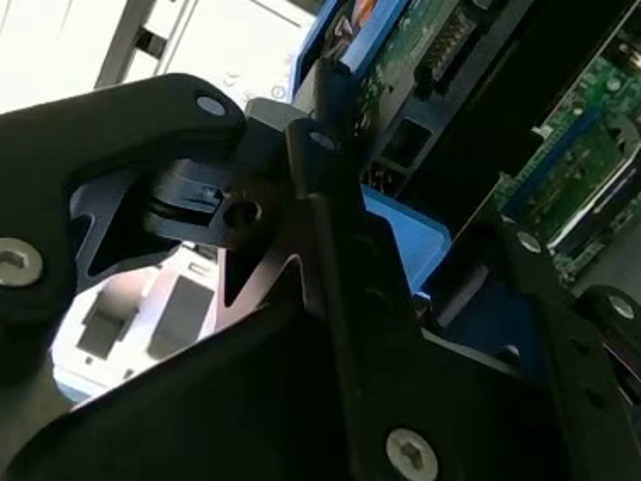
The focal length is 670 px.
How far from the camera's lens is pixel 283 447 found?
2.78 inches

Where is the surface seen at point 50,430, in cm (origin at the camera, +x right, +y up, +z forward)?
(-2.5, -1.8, 6.4)

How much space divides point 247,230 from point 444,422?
0.06m

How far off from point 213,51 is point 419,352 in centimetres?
24.7

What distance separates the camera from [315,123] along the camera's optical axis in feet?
0.40

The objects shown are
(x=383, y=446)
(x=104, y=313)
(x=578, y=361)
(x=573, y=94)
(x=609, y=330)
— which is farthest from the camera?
(x=104, y=313)

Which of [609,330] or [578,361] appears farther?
[609,330]

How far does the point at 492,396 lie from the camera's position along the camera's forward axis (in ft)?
0.29

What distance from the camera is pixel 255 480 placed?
2.62 inches

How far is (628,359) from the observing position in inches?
4.40

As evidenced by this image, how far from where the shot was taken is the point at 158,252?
0.393 ft

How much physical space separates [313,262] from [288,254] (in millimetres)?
11

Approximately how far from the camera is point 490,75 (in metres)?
0.12

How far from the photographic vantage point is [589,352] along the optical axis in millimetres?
97

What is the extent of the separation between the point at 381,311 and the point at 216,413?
0.95 inches

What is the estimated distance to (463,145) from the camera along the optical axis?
12.6 centimetres

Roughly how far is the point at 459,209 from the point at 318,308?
5.8 cm

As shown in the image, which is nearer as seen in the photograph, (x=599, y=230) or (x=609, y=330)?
(x=609, y=330)

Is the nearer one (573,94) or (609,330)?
(609,330)

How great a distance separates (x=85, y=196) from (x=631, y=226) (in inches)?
18.62

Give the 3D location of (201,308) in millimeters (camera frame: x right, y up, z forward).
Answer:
(-86, -49, 497)

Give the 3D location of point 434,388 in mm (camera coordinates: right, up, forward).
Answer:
(13, -17, 78)

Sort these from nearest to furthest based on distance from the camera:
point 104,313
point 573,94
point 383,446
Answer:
point 383,446 < point 573,94 < point 104,313
